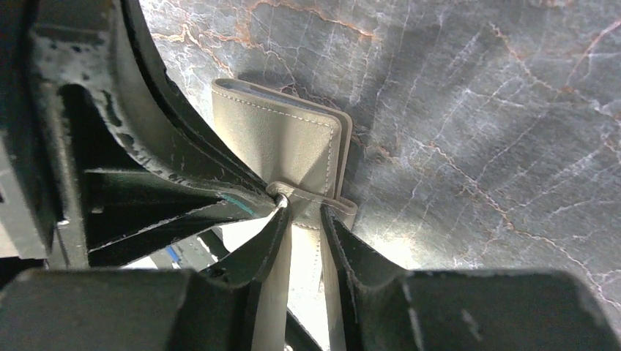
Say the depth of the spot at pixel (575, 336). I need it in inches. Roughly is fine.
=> 1in
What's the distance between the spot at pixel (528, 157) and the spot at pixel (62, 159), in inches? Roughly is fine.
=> 5in
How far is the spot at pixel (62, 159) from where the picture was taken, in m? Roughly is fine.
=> 0.06m
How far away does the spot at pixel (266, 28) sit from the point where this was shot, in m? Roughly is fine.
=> 0.14m
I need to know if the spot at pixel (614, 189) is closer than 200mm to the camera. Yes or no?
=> yes
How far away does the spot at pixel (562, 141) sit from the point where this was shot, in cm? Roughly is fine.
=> 9cm
